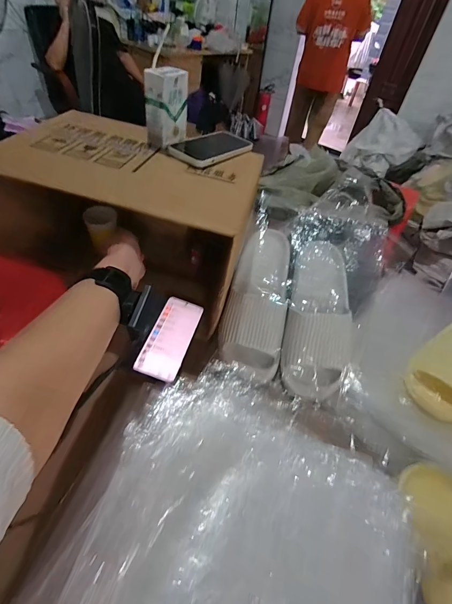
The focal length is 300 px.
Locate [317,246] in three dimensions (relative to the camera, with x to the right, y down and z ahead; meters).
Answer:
(0.170, -0.103, 0.565)

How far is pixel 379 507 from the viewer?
366mm

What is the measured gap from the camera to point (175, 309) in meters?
0.581

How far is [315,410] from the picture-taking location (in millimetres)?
481

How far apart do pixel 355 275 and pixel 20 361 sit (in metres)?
0.657

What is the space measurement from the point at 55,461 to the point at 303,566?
333mm

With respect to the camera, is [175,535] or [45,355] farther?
[175,535]

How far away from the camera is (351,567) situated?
1.100ft

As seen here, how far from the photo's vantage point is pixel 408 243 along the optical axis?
89.00 inches

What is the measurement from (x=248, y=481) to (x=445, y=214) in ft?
7.735

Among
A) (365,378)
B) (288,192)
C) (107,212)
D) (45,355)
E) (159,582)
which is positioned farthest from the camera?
(365,378)

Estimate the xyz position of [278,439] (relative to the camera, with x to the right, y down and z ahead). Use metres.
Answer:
(0.070, 0.185, 0.409)

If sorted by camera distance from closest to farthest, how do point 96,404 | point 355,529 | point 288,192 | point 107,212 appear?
point 355,529, point 96,404, point 107,212, point 288,192

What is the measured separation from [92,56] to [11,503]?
199.9cm

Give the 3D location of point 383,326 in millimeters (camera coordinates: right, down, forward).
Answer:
(578, 91, 1114)

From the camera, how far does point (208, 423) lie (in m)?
0.404

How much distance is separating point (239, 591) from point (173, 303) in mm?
420

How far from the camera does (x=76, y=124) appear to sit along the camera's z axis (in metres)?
0.558

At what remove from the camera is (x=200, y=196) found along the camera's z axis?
1.569 feet

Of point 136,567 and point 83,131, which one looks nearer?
point 136,567

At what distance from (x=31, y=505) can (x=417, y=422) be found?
0.580m

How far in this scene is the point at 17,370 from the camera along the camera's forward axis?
232mm

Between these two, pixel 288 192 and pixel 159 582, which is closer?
pixel 159 582
